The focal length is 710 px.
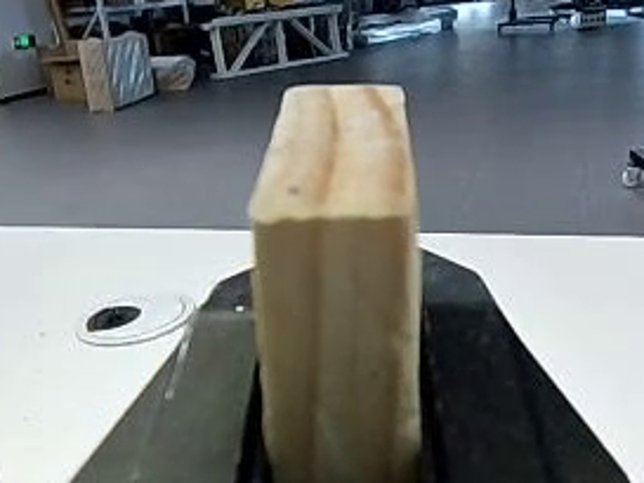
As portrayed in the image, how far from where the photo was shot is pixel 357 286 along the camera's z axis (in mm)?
57

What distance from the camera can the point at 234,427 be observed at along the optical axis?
62 millimetres

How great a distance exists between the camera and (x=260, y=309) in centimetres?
5.8

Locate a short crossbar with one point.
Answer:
(336, 345)

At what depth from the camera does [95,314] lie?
0.317 metres

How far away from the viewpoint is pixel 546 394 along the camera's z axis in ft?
0.208

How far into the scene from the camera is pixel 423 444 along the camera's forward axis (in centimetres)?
6.1

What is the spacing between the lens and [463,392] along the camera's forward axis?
0.064 meters
